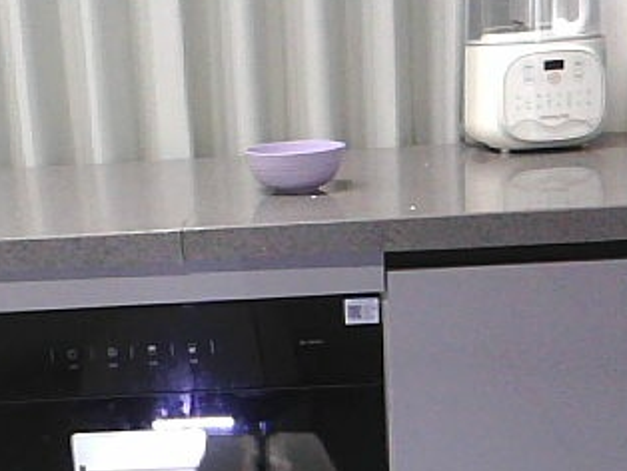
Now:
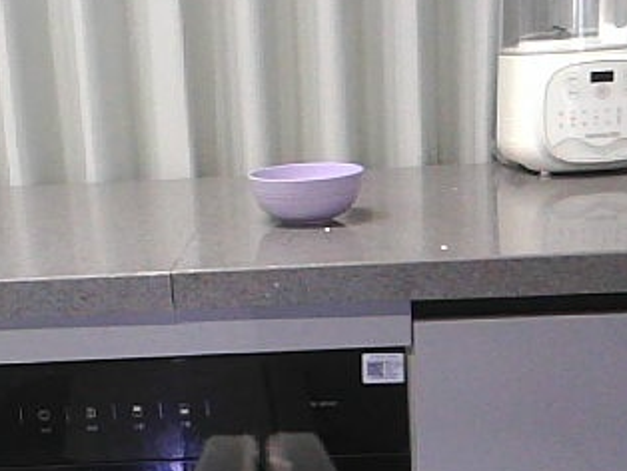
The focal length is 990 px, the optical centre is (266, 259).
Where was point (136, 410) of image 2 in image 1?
[151, 349]
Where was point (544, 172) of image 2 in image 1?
[504, 150]
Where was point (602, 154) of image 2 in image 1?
[554, 133]
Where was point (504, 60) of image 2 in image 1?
[469, 51]
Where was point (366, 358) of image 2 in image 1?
[347, 302]
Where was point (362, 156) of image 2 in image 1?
[344, 137]
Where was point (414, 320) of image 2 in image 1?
[387, 269]
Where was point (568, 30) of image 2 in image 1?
[525, 24]
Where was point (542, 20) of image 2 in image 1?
[502, 16]
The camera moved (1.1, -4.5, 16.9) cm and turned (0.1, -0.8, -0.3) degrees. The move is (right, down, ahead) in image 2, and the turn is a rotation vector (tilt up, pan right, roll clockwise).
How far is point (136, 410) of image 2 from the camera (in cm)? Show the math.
Match in image 1: (151, 349)
Lens distortion: small
Without the rotation = (151, 349) rotated by (-0.1, 0.8, 0.3) degrees = (164, 350)
Disparity in y = 350 - 410 = -60 px
Pixels from centre = 350 - 259 = 91 px
Depth = (focal length * move down - pixels from centre * move ahead) / disparity = (990 * (-4.5) - 91 * 16.9) / (-60) = (-4455 - 1537.9) / (-60) = -5992.9 / (-60) = 99.9 cm
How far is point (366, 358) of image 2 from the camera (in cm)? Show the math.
Match in image 1: (347, 302)
Lens distortion: small
Without the rotation = (347, 302) rotated by (-0.1, 0.8, 0.3) degrees = (361, 304)
Disparity in y = 304 - 358 = -54 px
Pixels from centre = 304 - 259 = 45 px
Depth = (focal length * move down - pixels from centre * move ahead) / disparity = (990 * (-4.5) - 45 * 16.9) / (-54) = (-4455 - 760.5) / (-54) = -5215.5 / (-54) = 96.6 cm
